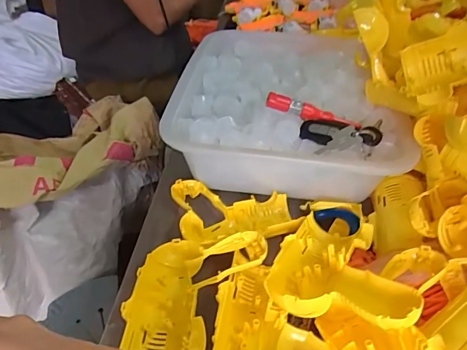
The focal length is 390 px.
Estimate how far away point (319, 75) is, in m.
0.537
